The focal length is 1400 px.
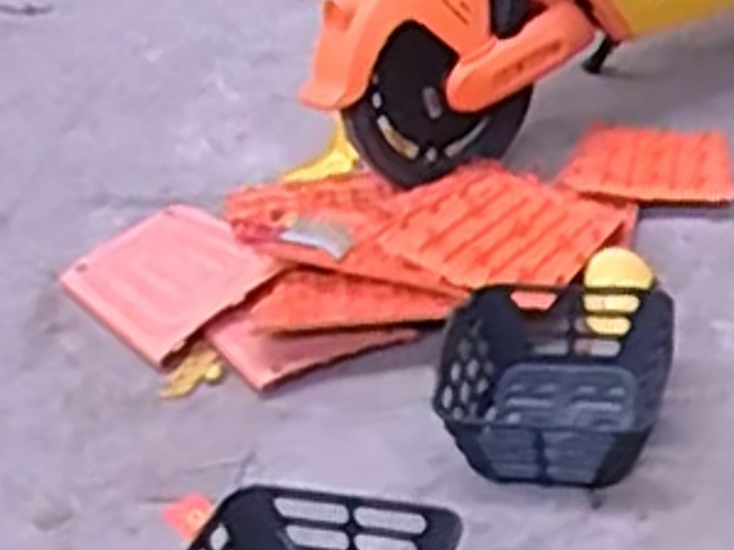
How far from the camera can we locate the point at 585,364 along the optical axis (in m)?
2.02

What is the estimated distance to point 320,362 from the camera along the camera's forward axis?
6.848 feet

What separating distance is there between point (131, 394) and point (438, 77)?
815 millimetres

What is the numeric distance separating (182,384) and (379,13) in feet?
2.52

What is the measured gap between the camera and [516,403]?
1.96m

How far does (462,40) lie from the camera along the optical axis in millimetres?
2491

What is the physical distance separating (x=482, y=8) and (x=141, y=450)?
1.04m

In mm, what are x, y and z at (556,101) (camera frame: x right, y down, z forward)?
(383, -351, 2821)

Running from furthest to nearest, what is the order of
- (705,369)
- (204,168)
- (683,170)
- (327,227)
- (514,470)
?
(204,168) > (683,170) > (327,227) > (705,369) > (514,470)

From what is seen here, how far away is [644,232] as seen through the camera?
236.7 cm

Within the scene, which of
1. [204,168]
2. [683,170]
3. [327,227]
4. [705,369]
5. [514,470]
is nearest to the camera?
[514,470]

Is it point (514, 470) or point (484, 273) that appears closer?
point (514, 470)

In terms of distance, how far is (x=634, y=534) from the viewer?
1.69 metres

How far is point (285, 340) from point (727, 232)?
0.80m

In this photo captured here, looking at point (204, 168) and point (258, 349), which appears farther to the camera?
point (204, 168)

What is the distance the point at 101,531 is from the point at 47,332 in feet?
1.65

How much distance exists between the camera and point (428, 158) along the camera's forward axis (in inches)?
103.27

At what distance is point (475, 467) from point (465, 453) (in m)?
0.03

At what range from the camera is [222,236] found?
2.35 m

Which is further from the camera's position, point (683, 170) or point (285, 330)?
point (683, 170)

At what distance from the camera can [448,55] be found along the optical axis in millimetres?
2495

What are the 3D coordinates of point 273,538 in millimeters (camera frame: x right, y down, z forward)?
(-105, 299, 1613)

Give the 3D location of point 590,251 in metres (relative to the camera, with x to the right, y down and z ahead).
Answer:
(0.354, -0.037, 2.205)
